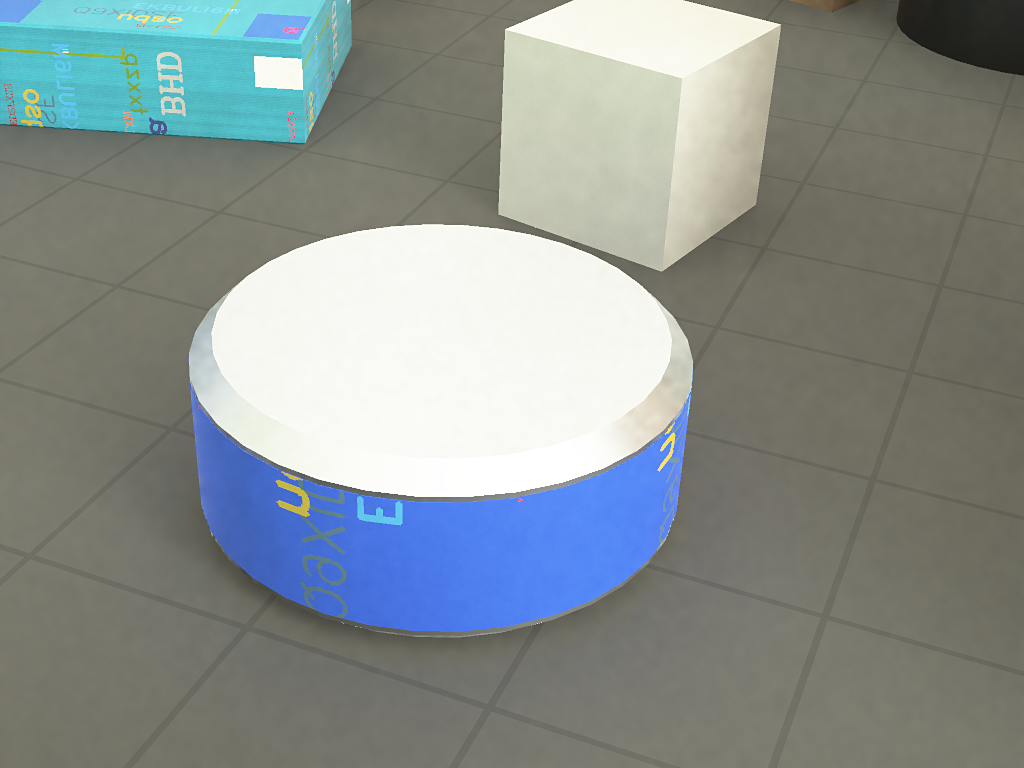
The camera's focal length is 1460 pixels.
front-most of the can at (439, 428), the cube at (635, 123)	The can
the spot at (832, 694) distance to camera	8.9 inches
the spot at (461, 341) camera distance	9.5 inches
